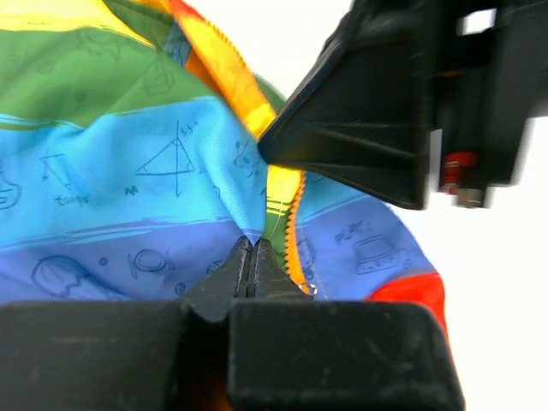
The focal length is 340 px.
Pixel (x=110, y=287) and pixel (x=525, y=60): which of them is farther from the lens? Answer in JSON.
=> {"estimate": "pixel (x=110, y=287)"}
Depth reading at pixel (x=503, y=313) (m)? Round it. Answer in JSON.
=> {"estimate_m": 0.21}
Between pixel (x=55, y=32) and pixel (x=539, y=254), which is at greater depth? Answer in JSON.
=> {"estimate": "pixel (x=539, y=254)"}
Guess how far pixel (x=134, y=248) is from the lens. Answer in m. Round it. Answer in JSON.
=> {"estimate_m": 0.16}
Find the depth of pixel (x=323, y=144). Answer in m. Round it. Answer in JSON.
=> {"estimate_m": 0.13}
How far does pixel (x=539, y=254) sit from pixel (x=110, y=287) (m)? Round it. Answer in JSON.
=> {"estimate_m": 0.25}
